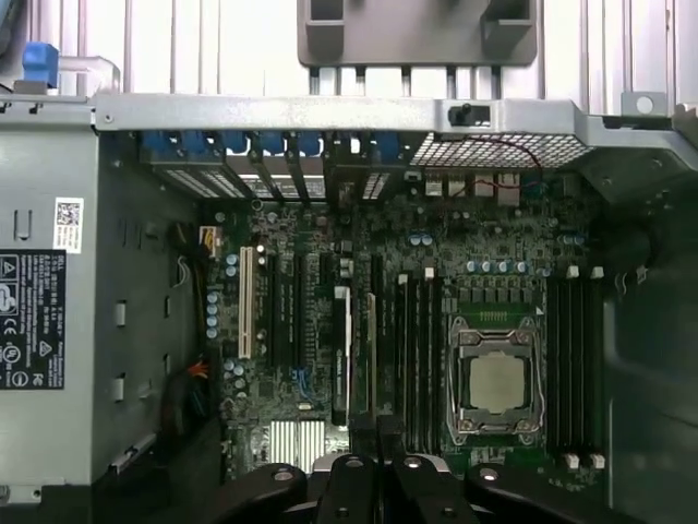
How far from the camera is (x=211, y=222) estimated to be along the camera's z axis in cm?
34.7

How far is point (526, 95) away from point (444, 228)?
0.145m

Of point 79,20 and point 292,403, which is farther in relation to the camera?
point 79,20

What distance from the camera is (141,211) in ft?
0.805

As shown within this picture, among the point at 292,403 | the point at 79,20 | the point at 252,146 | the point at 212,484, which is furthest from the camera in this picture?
the point at 79,20

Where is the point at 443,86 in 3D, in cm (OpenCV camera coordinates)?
(8.4, -15.8, 37.5)

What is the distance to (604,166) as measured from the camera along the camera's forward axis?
0.928 ft

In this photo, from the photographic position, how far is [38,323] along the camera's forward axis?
197mm

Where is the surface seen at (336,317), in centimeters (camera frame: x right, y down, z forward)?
(-0.7, 3.1, 27.8)

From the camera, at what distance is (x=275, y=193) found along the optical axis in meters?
0.326

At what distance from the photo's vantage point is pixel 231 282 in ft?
1.126

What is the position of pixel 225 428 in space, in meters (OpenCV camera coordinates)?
(-0.096, 0.127, 0.340)

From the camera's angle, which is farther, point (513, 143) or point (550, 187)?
point (550, 187)

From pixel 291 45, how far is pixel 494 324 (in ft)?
0.960

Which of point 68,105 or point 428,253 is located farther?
point 428,253

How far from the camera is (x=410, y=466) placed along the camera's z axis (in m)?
0.113

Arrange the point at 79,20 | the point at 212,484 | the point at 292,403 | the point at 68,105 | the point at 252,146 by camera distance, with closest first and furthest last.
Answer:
the point at 68,105, the point at 252,146, the point at 212,484, the point at 292,403, the point at 79,20

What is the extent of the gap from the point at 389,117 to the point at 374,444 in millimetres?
141

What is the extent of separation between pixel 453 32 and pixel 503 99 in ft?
0.686

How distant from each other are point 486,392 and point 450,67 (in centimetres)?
27.6

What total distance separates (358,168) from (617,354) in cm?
26.1

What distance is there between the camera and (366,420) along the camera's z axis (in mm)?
158

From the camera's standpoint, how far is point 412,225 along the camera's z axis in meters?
0.352
